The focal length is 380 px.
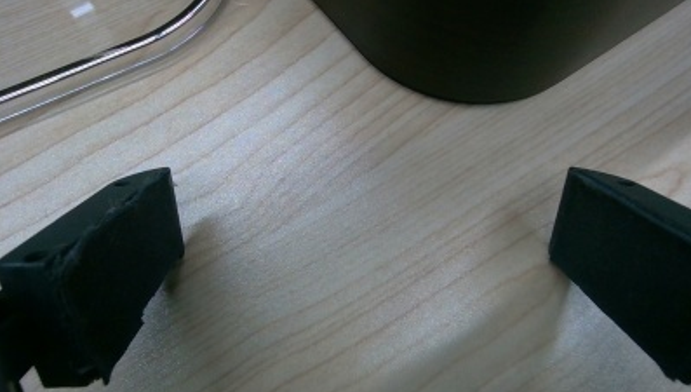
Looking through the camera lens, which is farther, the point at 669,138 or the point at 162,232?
the point at 669,138

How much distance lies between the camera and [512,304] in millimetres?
96

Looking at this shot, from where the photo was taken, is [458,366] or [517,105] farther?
[517,105]

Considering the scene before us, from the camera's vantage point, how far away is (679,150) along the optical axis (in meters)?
0.111

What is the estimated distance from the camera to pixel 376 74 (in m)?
0.120

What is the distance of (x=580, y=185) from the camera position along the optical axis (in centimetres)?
7.6

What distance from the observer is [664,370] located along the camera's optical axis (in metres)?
0.063

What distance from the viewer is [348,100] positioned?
0.382 ft

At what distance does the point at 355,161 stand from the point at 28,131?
0.097 m

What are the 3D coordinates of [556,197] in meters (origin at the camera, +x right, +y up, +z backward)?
(0.059, 0.000, -0.106)

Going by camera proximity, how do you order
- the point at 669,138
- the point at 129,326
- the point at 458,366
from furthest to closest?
the point at 669,138, the point at 458,366, the point at 129,326

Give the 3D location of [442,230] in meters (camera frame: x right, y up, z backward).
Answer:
(0.026, -0.009, -0.102)

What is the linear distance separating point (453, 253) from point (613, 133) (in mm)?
63

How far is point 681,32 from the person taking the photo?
0.420ft

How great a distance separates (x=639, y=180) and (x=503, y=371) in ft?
0.222

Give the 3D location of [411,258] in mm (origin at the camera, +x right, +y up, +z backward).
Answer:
(17, -16, -99)

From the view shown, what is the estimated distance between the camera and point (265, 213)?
10.2 cm

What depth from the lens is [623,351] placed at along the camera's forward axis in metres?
0.092

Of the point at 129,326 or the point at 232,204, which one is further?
the point at 232,204

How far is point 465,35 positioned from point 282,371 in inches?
3.55

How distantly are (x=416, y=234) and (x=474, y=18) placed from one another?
5.4 cm

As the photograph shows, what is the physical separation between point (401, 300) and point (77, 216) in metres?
0.071

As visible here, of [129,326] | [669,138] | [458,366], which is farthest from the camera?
[669,138]
